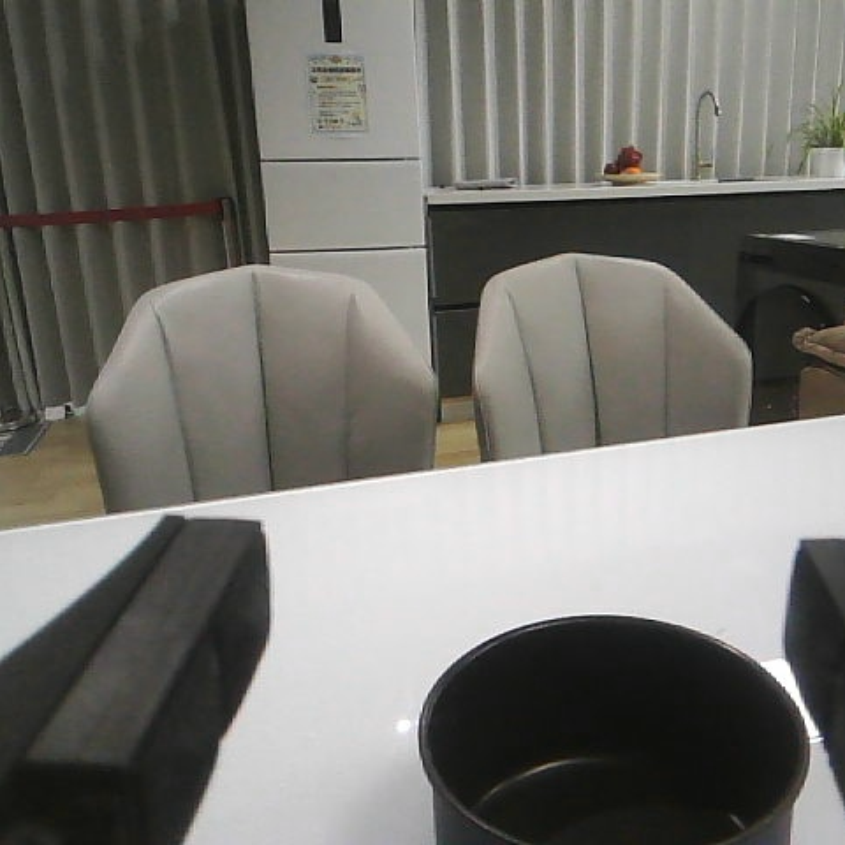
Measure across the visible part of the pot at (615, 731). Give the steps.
Real span ≈ 16.3 cm
Edge pixels: (419, 730), (805, 730)
Span in pixels = 805 - 419 = 386 px
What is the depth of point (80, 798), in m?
0.07
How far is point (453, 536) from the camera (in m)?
0.77
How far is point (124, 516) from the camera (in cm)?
80.7
